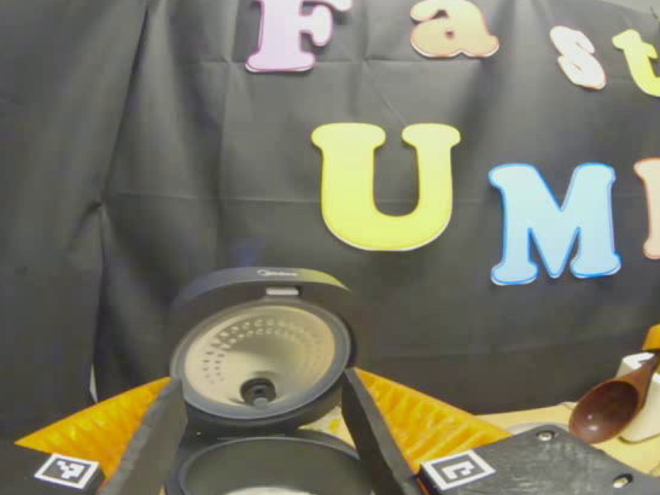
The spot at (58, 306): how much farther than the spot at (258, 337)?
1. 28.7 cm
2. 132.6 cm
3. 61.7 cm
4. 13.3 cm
1
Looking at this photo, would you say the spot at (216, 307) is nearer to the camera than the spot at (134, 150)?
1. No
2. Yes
2
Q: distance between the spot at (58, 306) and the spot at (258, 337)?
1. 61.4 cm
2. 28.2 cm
1
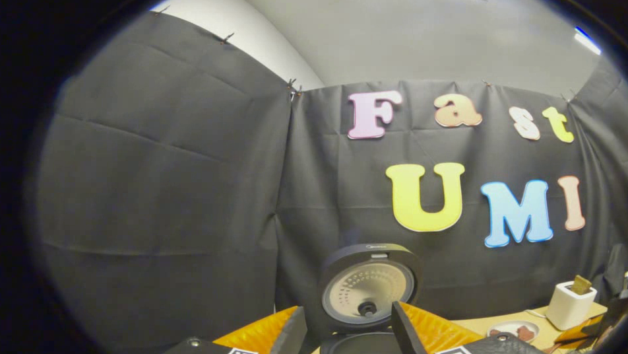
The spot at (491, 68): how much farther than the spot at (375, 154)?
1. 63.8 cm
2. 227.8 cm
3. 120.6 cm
1
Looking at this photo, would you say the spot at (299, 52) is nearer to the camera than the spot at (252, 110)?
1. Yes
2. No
2
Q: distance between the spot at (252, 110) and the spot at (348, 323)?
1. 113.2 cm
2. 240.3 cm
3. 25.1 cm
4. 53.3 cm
1
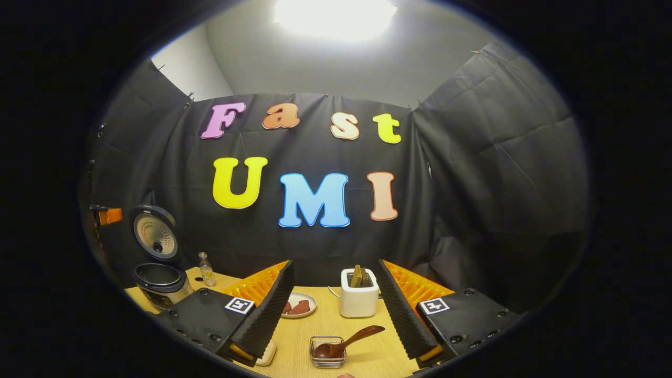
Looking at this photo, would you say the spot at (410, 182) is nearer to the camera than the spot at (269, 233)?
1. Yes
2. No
2
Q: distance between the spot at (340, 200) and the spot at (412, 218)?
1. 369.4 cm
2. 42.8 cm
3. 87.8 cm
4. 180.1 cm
2
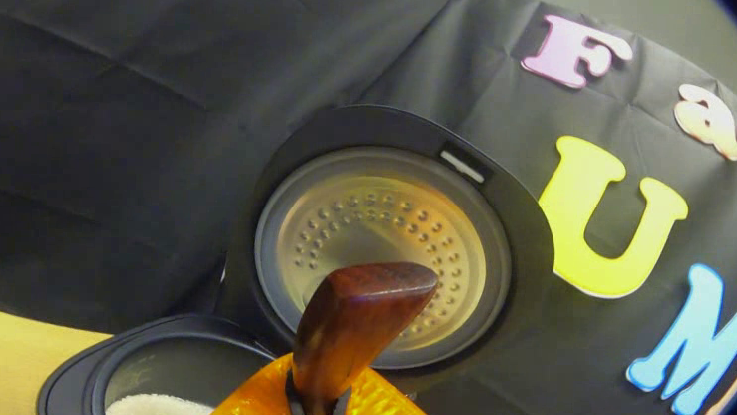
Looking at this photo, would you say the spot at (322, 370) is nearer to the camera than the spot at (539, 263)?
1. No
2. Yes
2
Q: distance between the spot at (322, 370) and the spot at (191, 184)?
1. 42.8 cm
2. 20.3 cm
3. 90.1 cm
3
